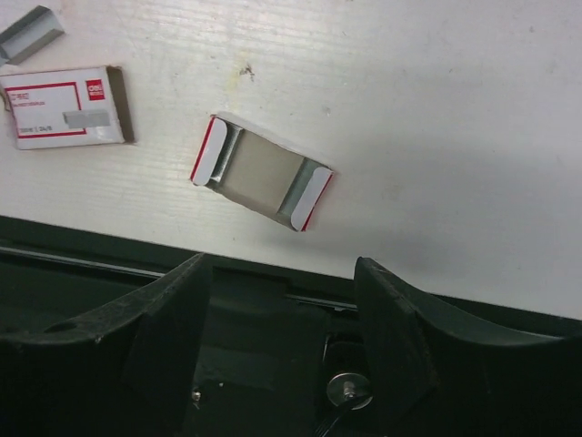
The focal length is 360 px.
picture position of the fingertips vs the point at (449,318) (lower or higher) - Higher
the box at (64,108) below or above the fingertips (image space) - Above
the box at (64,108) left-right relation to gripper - Left
